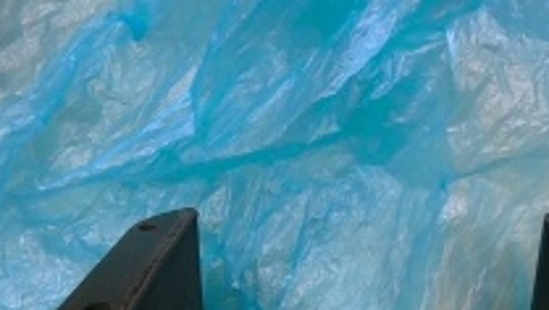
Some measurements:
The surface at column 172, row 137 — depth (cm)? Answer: approximately 10.9 cm
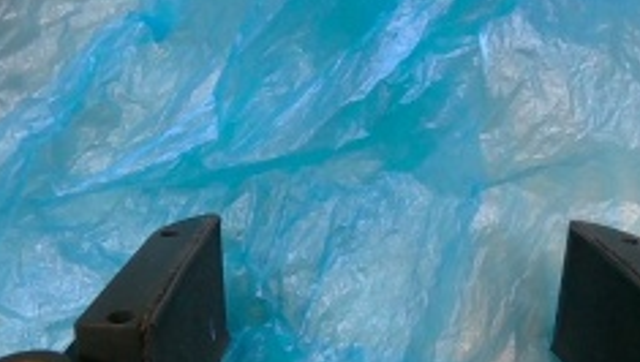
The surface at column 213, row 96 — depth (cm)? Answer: approximately 10.9 cm
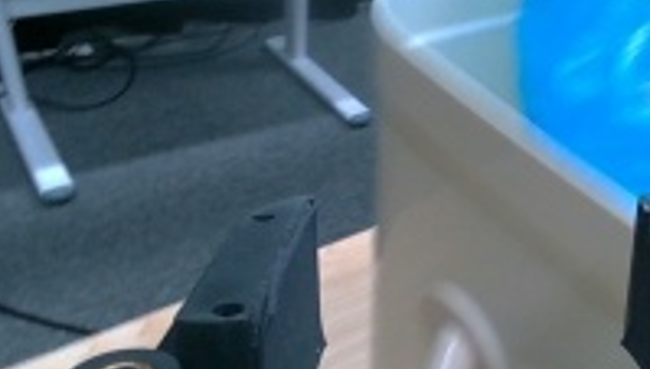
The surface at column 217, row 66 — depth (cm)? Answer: approximately 207.6 cm
